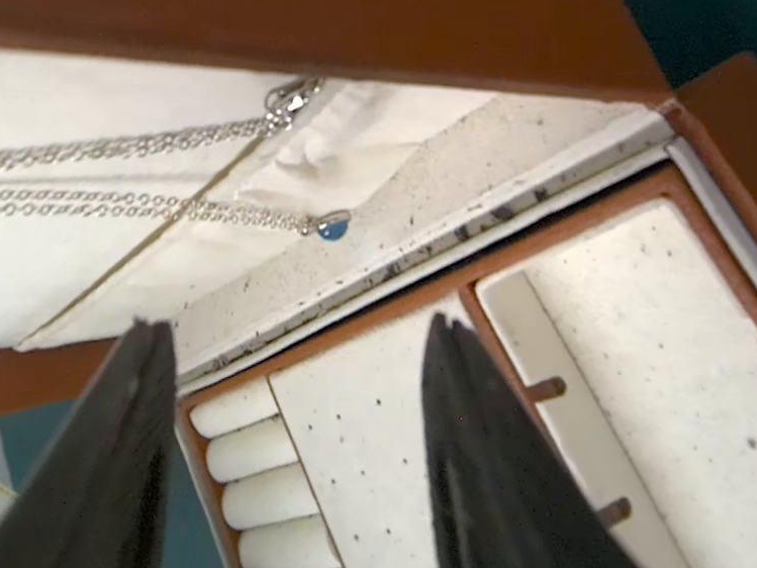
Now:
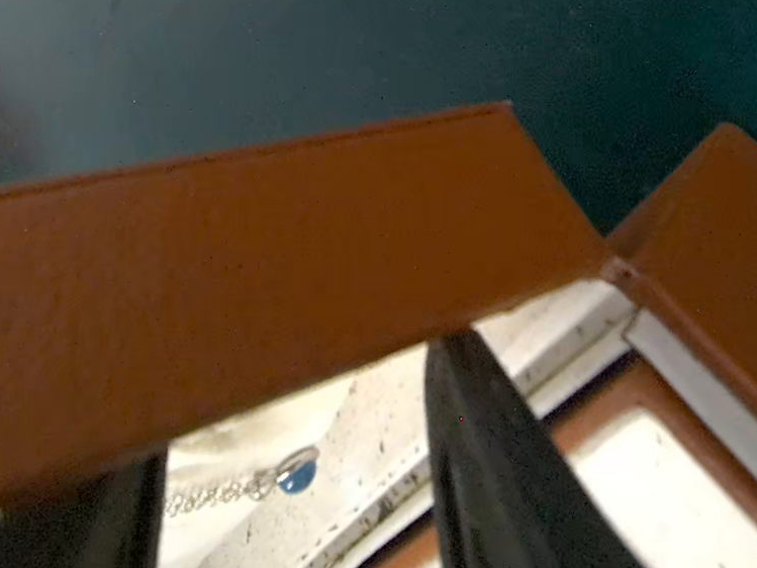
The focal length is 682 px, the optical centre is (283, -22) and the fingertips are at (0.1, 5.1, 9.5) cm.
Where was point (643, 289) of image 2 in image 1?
[682, 122]
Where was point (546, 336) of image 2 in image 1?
[592, 148]
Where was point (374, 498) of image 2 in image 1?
[386, 262]
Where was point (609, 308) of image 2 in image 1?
[652, 133]
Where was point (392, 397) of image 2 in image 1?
[433, 184]
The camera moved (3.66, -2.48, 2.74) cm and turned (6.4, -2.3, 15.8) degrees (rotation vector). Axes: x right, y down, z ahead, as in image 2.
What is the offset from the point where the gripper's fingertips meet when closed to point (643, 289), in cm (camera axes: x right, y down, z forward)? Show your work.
Same point in image 1: (682, 122)
Lens distortion: small
Corrected for the turn = (682, 122) rotated by (-6.4, 2.3, -15.8) degrees = (765, 82)
Shift in y = 82 - 289 = -207 px
Pixels from centre = 82 - (-22) = 104 px
Depth = (focal length × move down - pixels from centre × move ahead) / shift = (682 × (-2.48) - 104 × 2.74) / (-207) = (-1691.36 - 284.96) / (-207) = -1976.32 / (-207) = 9.5 cm
Right of the camera ≈ 5.0 cm
Down from the camera ≈ 4.1 cm
Offset = (right, down, depth) - fingertips = (5.0, 4.1, 9.5) - (0.1, 5.1, 9.5) = (4.9, -1.0, 0.0) cm
Would closing now pinch that exact spot? maybe
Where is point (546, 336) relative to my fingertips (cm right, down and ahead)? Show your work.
Same point in image 1: (592, 148)
Lens distortion: small
Corrected for the turn = (592, 148) rotated by (-6.4, 2.3, -15.8) degrees = (682, 135)
Shift in y = 135 - 336 = -201 px
Pixels from centre = 135 - (-22) = 157 px
Depth = (focal length × move down - pixels from centre × move ahead) / shift = (682 × (-2.48) - 157 × 2.74) / (-201) = (-1691.36 - 430.18) / (-201) = -2121.54 / (-201) = 10.6 cm
Right of the camera ≈ 4.0 cm
Down from the camera ≈ 5.2 cm
Offset = (right, down, depth) - fingertips = (4.0, 5.2, 10.6) - (0.1, 5.1, 9.5) = (3.9, 0.1, 1.1) cm
Would closing now pinch that exact spot? maybe
